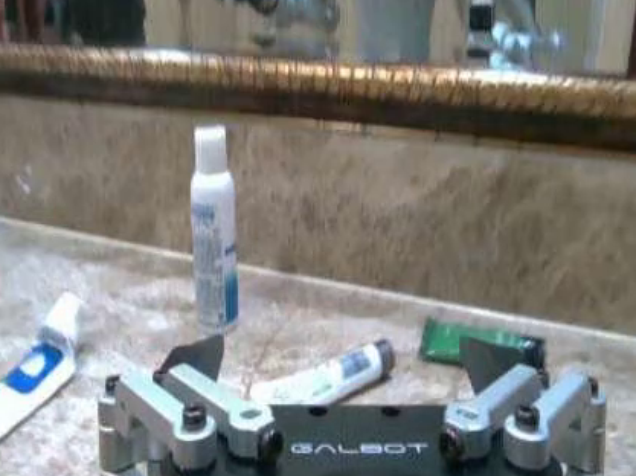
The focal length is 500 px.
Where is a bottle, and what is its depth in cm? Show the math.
Position in the image: (212, 186)
Opposite edges: (193, 230), (234, 228)
Size in pixels = √((234 - 193)² + (230 - 228)²) = 41 px
True size ≈ 3.6 cm
Distance from the camera = focal length · true size / size in pixels = 500 · 3.6 / 41 = 43.9 cm
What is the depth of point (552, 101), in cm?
43.1
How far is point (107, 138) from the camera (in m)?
0.595
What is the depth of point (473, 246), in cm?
48.7
